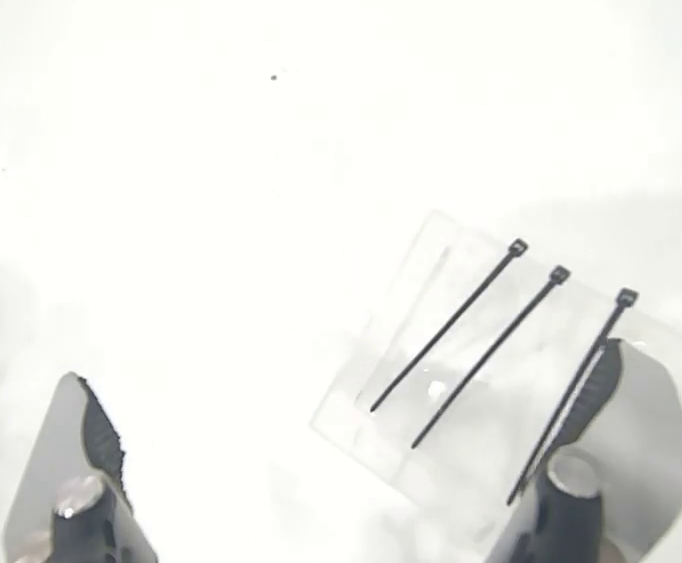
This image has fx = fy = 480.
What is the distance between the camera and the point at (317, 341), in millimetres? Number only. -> 212
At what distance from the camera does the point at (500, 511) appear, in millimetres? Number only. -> 177
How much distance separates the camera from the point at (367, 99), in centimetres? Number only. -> 21.1
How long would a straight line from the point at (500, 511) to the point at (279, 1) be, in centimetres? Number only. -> 24.8
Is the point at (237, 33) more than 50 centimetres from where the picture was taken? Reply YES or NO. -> NO.
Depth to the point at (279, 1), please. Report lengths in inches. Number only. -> 9.0
